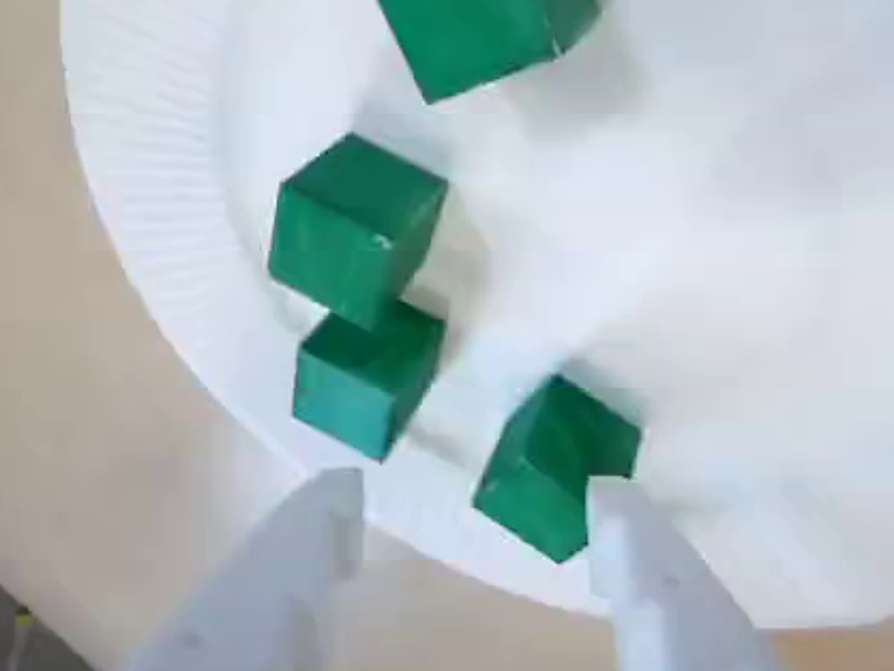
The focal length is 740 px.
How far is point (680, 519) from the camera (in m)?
0.146
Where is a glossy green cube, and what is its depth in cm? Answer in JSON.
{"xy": [359, 213], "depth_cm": 11.7}
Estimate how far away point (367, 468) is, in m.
0.173
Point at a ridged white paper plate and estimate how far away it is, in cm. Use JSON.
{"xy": [820, 209], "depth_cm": 10.9}
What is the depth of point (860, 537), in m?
0.129
